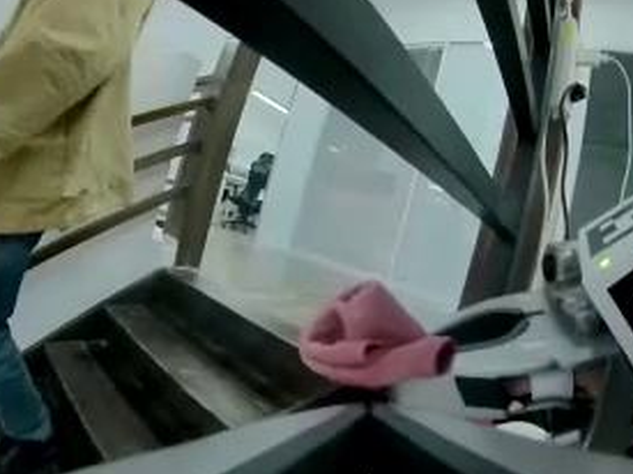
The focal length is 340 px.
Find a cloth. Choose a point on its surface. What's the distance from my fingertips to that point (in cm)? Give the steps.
Where the fingertips would meet: at (390, 400), depth ≈ 11.0 cm
Cloth: at (369, 330), depth ≈ 18.7 cm
Forward = object depth - fingertip depth = 18.7 - 11.0 = 7.7 cm
Right of the fingertips ≈ -0.6 cm
Down from the fingertips ≈ -0.4 cm
Distance = √(forward² + right² + down²) = √(7.7² + (-0.6)² + (-0.4)²) = 7.7 cm
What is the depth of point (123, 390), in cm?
84.3
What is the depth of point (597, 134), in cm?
222.0
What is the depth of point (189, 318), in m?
1.124
